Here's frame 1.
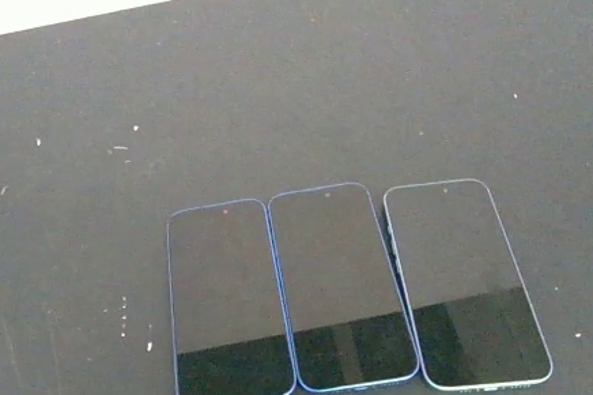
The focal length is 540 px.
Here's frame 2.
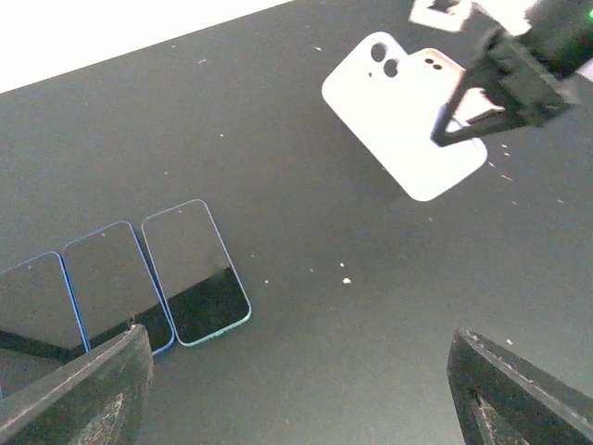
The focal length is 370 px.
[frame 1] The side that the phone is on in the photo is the right.
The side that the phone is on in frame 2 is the left.
